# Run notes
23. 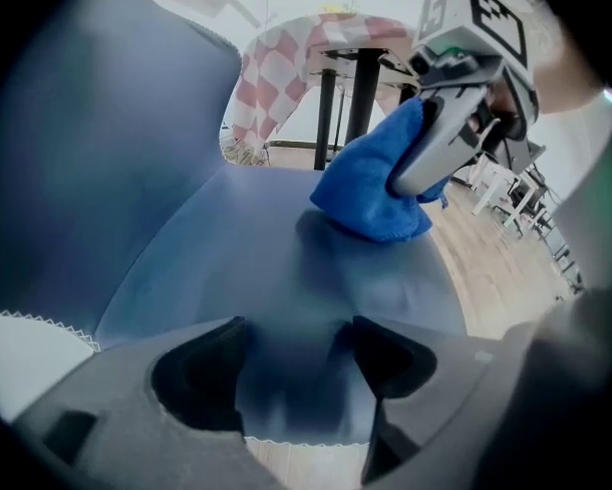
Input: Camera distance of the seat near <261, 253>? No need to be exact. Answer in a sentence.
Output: The range from the camera to the seat near <261, 253> is 6 inches.
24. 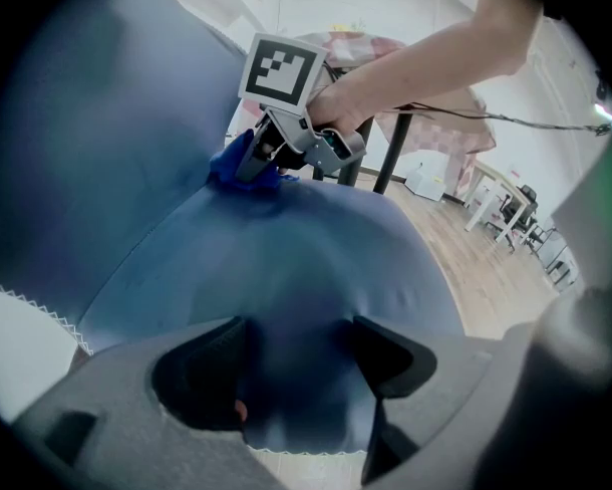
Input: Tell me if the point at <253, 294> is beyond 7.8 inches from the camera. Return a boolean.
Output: False
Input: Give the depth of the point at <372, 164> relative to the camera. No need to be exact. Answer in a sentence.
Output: Seen from the camera, the point at <372, 164> lies at a depth of 102 inches.
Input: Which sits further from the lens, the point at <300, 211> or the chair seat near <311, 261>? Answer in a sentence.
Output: When the chair seat near <311, 261> and the point at <300, 211> are compared by camera distance, the farther is the point at <300, 211>.
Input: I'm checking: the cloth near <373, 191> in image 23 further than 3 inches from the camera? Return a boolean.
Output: True
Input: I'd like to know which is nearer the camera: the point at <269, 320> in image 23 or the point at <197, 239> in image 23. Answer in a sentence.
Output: Of the point at <197, 239> in image 23 and the point at <269, 320> in image 23, the one nearer the lens is the point at <269, 320> in image 23.
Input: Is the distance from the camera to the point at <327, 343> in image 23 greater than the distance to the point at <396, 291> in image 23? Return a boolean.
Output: False
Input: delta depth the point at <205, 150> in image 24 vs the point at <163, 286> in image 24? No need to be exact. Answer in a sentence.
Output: The depth offset of the point at <205, 150> in image 24 relative to the point at <163, 286> in image 24 is 4 inches.
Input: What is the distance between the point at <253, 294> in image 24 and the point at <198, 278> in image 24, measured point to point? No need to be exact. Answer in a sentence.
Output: A string stretched from the point at <253, 294> in image 24 to the point at <198, 278> in image 24 would measure 2 inches.
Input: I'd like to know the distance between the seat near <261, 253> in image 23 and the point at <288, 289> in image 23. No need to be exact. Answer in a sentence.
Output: Between the seat near <261, 253> in image 23 and the point at <288, 289> in image 23, the distance is 2 inches.
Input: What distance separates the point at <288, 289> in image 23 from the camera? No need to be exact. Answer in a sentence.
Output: The depth of the point at <288, 289> in image 23 is 5 inches.
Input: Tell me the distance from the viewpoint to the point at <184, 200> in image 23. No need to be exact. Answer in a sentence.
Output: The distance between the lens and the point at <184, 200> in image 23 is 7 inches.
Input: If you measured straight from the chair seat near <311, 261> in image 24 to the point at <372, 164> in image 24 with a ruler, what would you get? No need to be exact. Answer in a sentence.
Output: The vector from the chair seat near <311, 261> in image 24 to the point at <372, 164> in image 24 has a length of 125 inches.
